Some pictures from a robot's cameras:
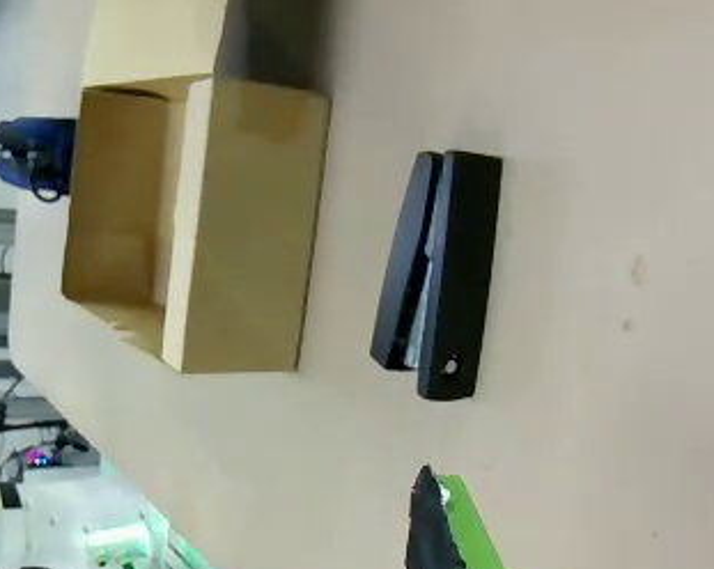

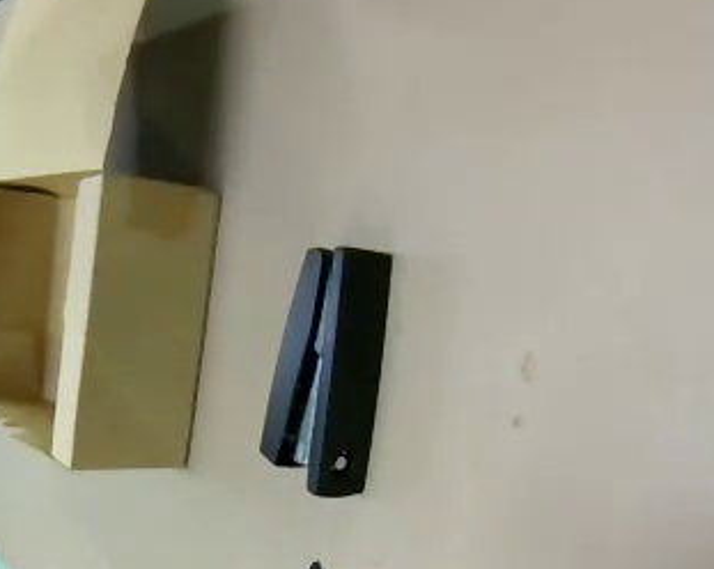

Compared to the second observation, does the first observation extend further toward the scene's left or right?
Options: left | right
left
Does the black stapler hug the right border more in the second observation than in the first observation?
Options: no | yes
no
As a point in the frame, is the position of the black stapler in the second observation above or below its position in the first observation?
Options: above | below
below
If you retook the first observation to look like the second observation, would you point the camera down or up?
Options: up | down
up
